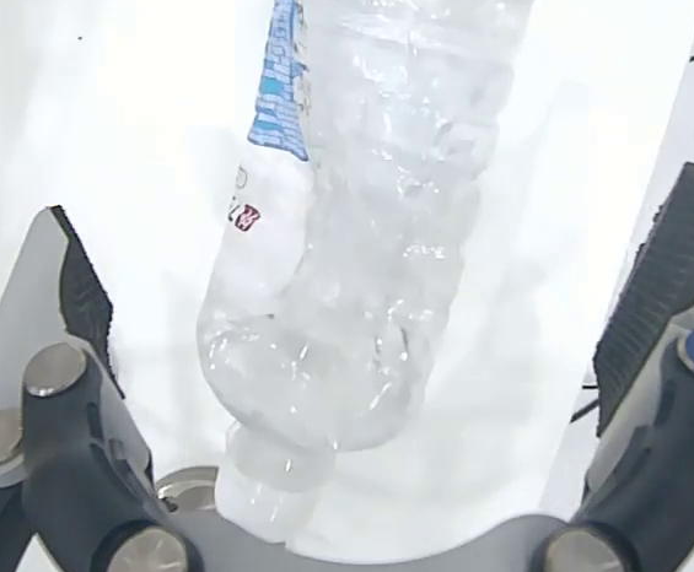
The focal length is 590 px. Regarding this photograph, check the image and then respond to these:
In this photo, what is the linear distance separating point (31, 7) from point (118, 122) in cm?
4.4

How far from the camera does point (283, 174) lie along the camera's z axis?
0.154 m

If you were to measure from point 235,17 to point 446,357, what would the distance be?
12.6 centimetres

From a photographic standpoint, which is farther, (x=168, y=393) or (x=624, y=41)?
(x=168, y=393)

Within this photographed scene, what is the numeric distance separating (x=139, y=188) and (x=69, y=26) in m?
0.055

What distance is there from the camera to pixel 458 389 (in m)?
0.206

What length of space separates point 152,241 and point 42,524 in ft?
0.427

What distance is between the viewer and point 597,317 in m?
0.194

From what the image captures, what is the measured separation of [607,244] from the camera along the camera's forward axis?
18.4 centimetres

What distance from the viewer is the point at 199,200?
19.2 centimetres

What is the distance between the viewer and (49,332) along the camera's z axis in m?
0.095

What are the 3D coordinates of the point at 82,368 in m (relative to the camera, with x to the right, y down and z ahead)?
(-0.036, 0.011, 0.088)

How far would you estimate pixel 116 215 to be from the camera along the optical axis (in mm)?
196

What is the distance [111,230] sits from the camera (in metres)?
0.198

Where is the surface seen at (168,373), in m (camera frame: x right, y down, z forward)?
(-0.059, 0.029, 0.213)

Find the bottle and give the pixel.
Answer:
(375, 136)
